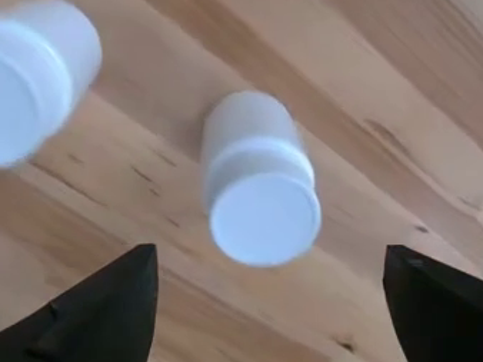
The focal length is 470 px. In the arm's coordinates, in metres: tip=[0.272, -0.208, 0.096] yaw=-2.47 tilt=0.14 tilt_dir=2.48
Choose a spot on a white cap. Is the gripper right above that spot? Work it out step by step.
White cap: at (259, 181)
Spot straight below the gripper: (265, 189)
Error right in the image ~ -0.002 m
Error up in the image ~ 0.003 m
Image right, in the arm's axes = (cos(yaw), sin(yaw)) = (cos(-2.47), sin(-2.47)) = (-0.783, -0.622)
Image up, in the arm's axes = (-sin(yaw), cos(yaw)) = (0.622, -0.783)
Move = error right * image right + error up * image up = -0.002 * (-0.783, -0.622) + 0.003 * (0.622, -0.783) = (0.003, -0.001) m
New position = tip + move = (0.272, -0.208) + (0.003, -0.001) = (0.275, -0.209) m
Distance to move = sqrt(0.003**2 + (-0.001)**2) = 0.003 m
Lined up (within 0.02 m)? 0.003 < 0.02, so yes
